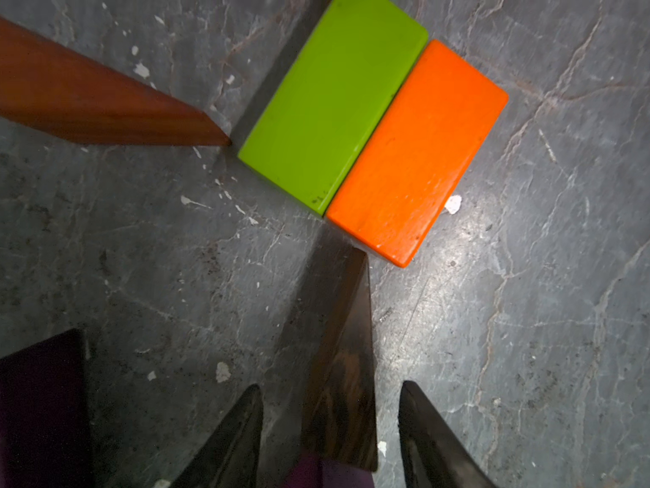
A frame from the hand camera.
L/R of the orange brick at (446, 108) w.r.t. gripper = Right
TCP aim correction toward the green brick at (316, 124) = Left 0.4 cm and up 8.0 cm
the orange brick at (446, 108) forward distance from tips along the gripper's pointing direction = 2.8 cm
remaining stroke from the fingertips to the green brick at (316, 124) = 2.4 cm
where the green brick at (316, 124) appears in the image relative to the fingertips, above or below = Above
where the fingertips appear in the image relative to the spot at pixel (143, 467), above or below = Above
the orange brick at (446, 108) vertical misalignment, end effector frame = Up 8.3 cm
